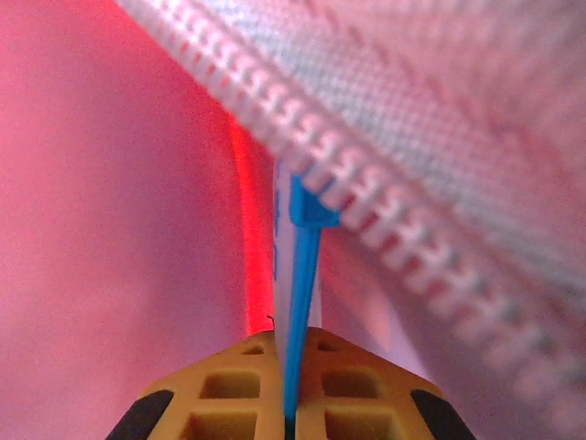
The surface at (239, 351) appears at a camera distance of 7.7 cm.
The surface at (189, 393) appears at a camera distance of 6.2 cm.
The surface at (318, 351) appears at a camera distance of 7.7 cm.
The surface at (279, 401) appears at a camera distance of 6.0 cm.
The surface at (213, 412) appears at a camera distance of 5.8 cm.
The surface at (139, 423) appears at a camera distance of 5.4 cm.
